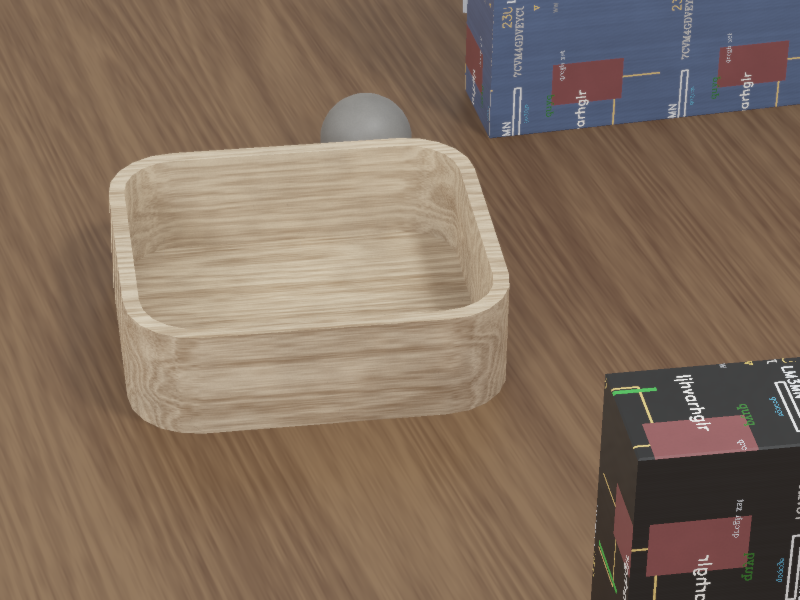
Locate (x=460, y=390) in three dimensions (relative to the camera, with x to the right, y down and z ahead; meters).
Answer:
(0.030, 0.045, 1.457)

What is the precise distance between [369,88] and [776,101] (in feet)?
0.778

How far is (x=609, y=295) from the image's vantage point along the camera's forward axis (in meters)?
1.551

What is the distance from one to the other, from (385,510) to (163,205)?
25.1 cm

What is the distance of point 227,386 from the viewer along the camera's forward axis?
143.3 cm

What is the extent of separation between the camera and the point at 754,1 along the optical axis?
1.670 metres

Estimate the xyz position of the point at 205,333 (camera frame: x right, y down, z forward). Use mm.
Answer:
(-94, 16, 1418)

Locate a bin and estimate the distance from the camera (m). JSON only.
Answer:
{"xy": [306, 267], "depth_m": 1.564}

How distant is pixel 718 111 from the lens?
67.17 inches

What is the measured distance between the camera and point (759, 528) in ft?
3.901

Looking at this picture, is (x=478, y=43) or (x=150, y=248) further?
(x=478, y=43)

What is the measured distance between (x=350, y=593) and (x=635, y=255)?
320 millimetres

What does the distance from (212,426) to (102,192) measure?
23.2cm

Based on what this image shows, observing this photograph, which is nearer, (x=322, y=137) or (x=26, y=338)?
(x=26, y=338)

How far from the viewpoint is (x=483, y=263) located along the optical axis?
1490 mm

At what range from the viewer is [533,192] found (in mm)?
1634

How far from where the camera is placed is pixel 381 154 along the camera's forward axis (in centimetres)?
156.5

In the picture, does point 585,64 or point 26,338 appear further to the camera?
point 585,64
